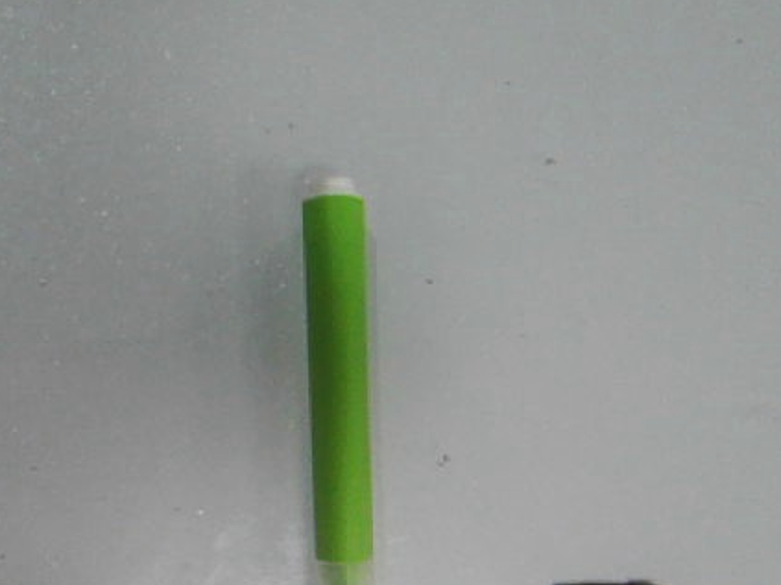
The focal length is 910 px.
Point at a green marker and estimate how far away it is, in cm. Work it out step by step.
Pixel: (335, 209)
Endpoints: (313, 440), (370, 438)
Size in pixels = √((370 - 313)² + (440 - 438)²) = 57 px
Actual size ≈ 1.4 cm
Distance = focal length · actual size / size in pixels = 910 · 1.4 / 57 = 22.4 cm
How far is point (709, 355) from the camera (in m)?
0.247
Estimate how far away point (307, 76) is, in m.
0.238
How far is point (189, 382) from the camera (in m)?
0.238
